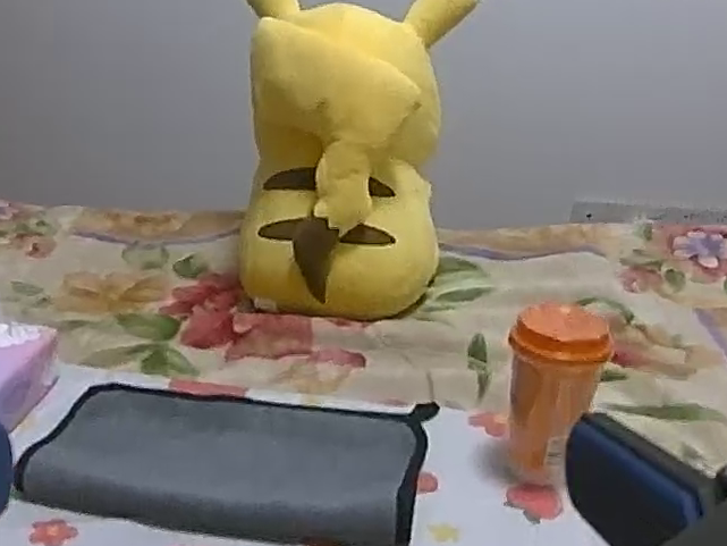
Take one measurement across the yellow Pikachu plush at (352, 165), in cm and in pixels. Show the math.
Physical span ≈ 35.1 cm
Edge pixels: (346, 316), (359, 7)
Span in the image = sqrt((359 - 346)^2 + (316 - 7)^2) = 309 px
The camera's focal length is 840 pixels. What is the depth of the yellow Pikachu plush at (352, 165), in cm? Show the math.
Depth = focal length * physical span / span in the image = 840 * 35.1 / 309 = 95.4 cm
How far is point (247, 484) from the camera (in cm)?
58.7
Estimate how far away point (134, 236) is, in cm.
119.5
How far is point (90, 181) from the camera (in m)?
2.04
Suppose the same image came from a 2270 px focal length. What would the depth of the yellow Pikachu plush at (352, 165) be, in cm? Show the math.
Depth = focal length * physical span / span in the image = 2270 * 35.1 / 309 = 257.9 cm
